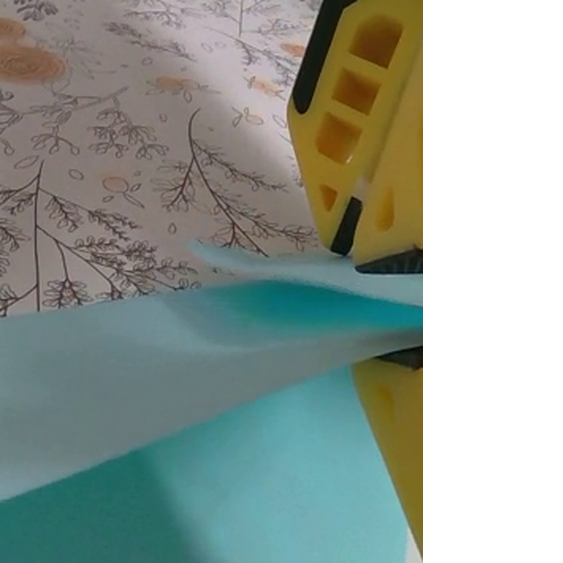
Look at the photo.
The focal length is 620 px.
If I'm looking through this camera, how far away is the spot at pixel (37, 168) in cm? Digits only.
20.5
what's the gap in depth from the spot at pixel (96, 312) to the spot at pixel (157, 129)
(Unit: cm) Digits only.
8.7
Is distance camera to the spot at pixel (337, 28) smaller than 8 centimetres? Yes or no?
no
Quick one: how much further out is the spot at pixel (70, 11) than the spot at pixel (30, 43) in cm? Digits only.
4.4
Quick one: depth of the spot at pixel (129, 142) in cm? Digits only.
23.3
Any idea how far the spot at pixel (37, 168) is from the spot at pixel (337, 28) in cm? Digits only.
10.6
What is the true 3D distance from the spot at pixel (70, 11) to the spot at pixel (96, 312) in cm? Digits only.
23.0
